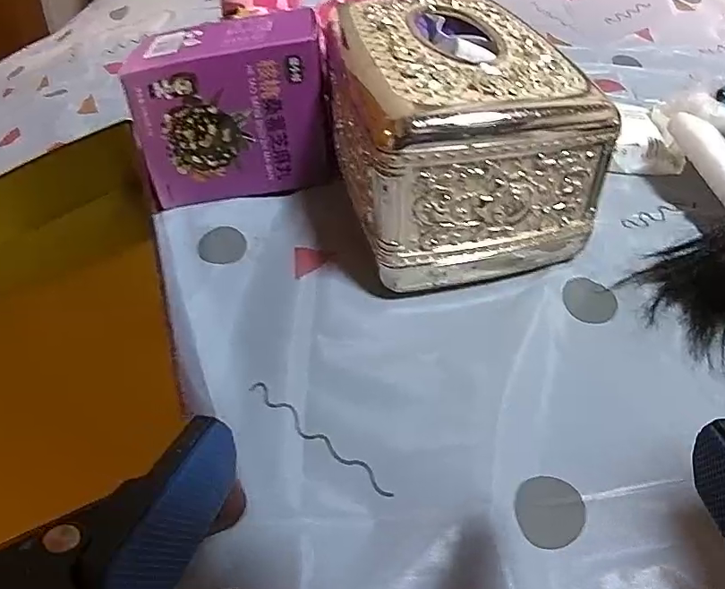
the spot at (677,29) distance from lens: 488 millimeters
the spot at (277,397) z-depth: 247 millimeters
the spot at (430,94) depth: 221 millimeters
